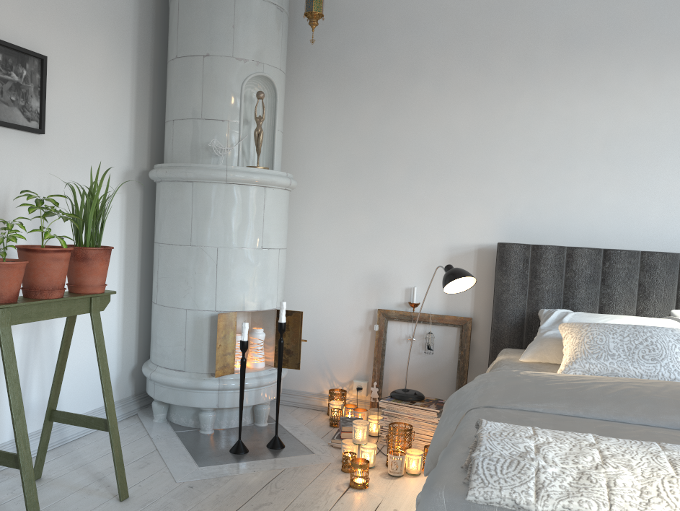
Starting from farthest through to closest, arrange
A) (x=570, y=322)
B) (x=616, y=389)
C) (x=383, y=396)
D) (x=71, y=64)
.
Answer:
(x=383, y=396)
(x=71, y=64)
(x=570, y=322)
(x=616, y=389)

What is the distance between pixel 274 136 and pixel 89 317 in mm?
1307

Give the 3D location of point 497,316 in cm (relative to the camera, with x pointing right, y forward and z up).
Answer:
(81, 328, -31)

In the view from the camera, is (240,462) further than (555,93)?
No

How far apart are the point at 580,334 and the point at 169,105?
2260 millimetres

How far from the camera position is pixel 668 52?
3.15 meters

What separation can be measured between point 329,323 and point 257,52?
5.07 feet

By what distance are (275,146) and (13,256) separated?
135cm

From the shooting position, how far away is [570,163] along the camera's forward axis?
130 inches

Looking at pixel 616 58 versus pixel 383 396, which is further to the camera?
pixel 383 396

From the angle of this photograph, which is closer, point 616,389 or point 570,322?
point 616,389

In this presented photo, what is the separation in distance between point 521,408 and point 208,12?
2.35 metres

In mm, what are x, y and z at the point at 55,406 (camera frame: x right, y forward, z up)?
(-1127, 2519, -599)

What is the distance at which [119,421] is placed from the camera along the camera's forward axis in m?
3.32

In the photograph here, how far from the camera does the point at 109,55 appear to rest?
318 centimetres

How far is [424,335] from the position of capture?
357cm

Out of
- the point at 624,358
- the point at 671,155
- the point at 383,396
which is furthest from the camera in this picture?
the point at 383,396

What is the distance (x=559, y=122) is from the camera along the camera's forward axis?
3.32m

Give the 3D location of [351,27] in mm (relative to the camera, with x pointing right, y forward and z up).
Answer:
(65, 3661, 1287)

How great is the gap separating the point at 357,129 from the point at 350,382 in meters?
1.46

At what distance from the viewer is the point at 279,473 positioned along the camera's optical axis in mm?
2748

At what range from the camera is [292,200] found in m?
3.80

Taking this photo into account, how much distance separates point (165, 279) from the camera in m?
3.22
